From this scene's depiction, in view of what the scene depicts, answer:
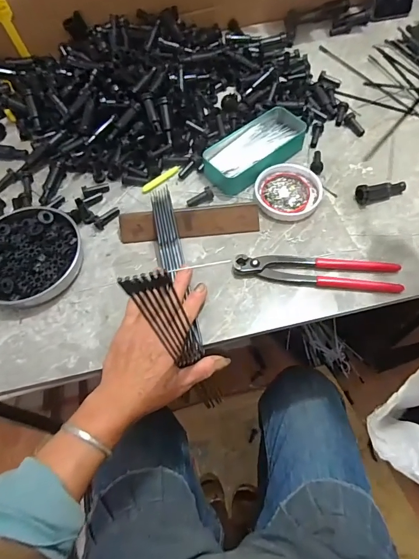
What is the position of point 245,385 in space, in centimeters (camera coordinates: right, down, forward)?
(11.4, 33.2, 118.4)

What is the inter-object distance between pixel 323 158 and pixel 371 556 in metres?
0.529

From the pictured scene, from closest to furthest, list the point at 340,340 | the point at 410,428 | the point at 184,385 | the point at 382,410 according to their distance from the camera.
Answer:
1. the point at 184,385
2. the point at 382,410
3. the point at 410,428
4. the point at 340,340

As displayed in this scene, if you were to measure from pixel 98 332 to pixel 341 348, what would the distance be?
33.94 inches

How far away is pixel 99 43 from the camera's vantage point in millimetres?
636

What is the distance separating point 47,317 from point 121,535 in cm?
30.1

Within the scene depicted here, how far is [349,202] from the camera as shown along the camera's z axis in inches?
20.49

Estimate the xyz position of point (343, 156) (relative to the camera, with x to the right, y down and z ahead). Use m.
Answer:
(0.198, -0.181, 0.561)

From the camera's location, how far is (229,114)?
0.602 meters

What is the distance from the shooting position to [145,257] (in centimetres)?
48.5

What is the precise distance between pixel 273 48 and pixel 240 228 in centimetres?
41.0

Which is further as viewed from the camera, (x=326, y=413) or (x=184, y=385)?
(x=326, y=413)

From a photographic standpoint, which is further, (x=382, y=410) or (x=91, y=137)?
(x=382, y=410)

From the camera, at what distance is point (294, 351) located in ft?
3.976

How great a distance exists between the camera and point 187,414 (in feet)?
3.578

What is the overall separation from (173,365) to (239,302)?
0.112 meters

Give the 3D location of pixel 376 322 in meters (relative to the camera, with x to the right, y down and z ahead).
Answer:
(0.480, 0.124, 1.089)

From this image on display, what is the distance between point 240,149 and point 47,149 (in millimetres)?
291

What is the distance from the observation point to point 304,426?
57.5cm

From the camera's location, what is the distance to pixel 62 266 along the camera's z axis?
0.480m

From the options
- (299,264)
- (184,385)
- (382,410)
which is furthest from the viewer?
(382,410)

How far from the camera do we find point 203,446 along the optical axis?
109.7cm

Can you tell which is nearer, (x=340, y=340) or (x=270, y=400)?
(x=270, y=400)
